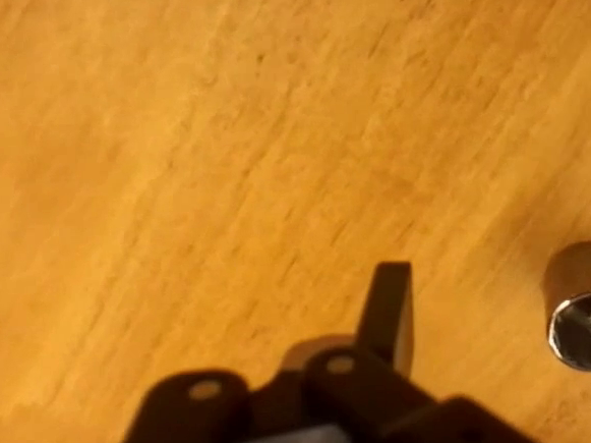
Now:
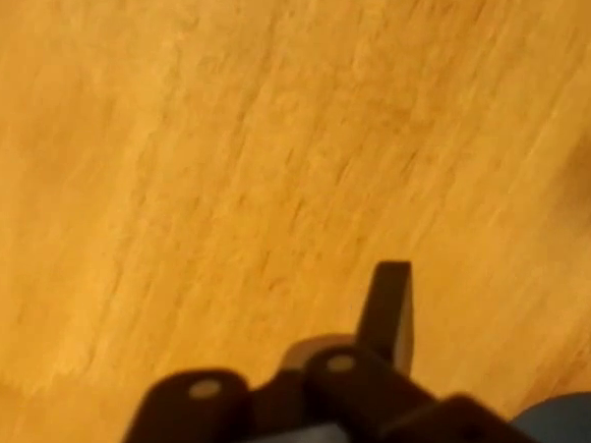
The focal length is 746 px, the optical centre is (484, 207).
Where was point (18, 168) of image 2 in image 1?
[11, 200]
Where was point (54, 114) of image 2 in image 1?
[56, 152]
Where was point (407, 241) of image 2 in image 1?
hidden
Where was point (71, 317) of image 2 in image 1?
[42, 348]
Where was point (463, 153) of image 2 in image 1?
[458, 227]
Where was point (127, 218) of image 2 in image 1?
[116, 258]
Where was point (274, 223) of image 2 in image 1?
[264, 275]
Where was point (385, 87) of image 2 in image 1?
[391, 159]
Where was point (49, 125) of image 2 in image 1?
[49, 162]
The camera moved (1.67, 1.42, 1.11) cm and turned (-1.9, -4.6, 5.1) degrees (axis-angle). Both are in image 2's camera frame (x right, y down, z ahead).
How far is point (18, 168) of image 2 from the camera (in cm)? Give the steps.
In image 1: (11, 200)
Lens distortion: small
Corrected for the turn = (11, 200) rotated by (1.9, 4.6, -5.1) degrees = (91, 214)
Shift in x = 91 - 18 = 73 px
Pixels from centre = 91 - 484 = -393 px
Depth = (focal length * move right - pixels from centre * move ahead) / shift = (746 * 1.67 - (-393) * 1.11) / 73 = (1245.82 - (-436.23)) / 73 = 1682.05 / 73 = 23.0 cm
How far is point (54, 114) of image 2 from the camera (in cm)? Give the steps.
In image 1: (56, 152)
Lens distortion: small
Corrected for the turn = (56, 152) rotated by (1.9, 4.6, -5.1) degrees = (127, 164)
Shift in x = 127 - 54 = 73 px
Pixels from centre = 127 - 484 = -357 px
Depth = (focal length * move right - pixels from centre * move ahead) / shift = (746 * 1.67 - (-357) * 1.11) / 73 = (1245.82 - (-396.27)) / 73 = 1642.09 / 73 = 22.5 cm
